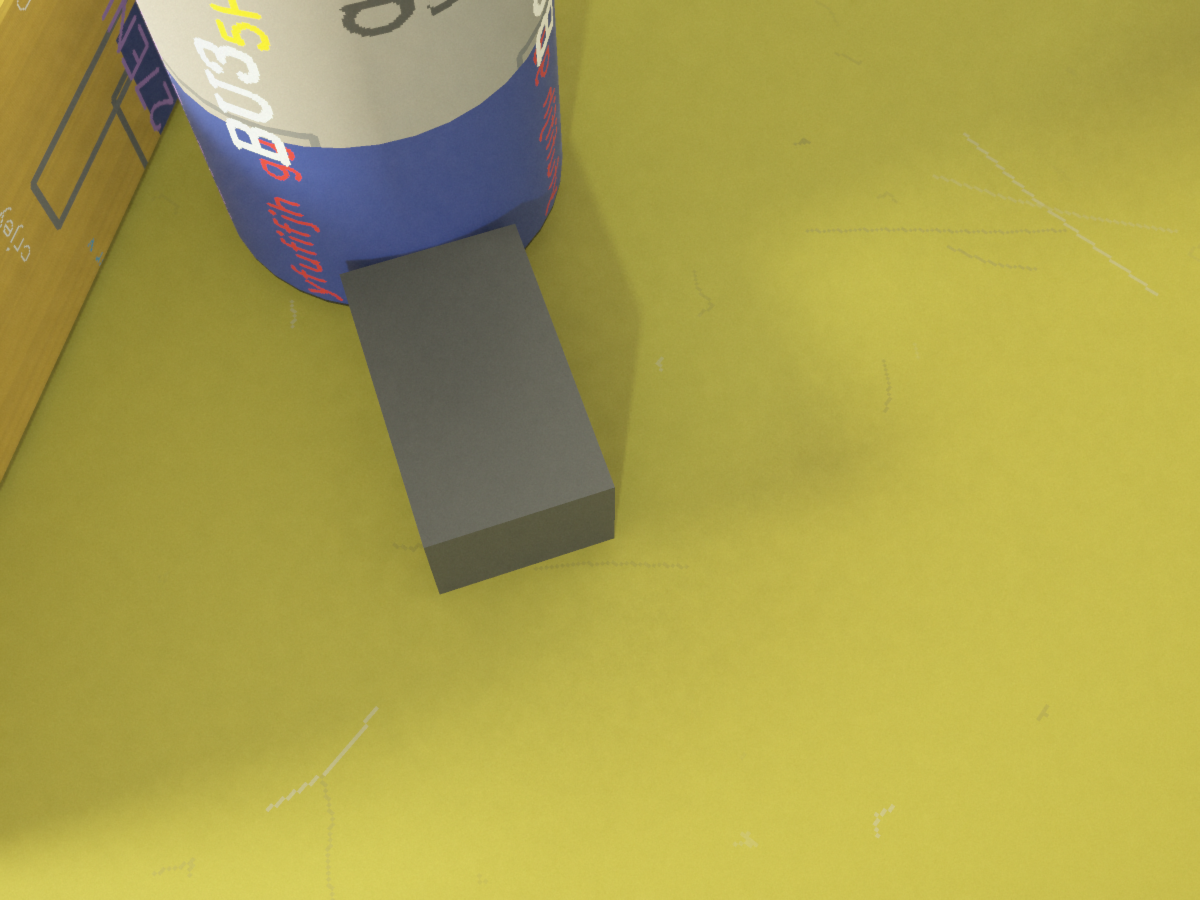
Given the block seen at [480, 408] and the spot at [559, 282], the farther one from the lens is the spot at [559, 282].
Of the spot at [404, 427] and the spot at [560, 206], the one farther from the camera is the spot at [560, 206].
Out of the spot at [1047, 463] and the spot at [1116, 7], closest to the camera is the spot at [1047, 463].
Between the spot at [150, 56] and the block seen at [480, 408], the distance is 10.3 cm.
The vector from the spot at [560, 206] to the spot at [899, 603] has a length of 10.1 cm.
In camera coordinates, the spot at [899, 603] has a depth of 23.5 cm.
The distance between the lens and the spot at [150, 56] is 26.4 cm.
